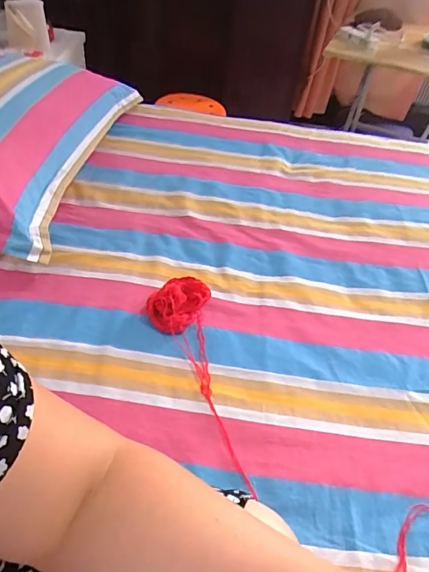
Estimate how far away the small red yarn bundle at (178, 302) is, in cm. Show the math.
Opposite edges: (152, 325), (204, 283)
Actual size ≈ 10.0 cm
Size in pixels = sqrt((204 - 152)^2 + (325 - 283)^2) = 67 px
Focal length ≈ 420 px
Distance = focal length * actual size / size in pixels = 420 * 10.0 / 67 = 62.7 cm
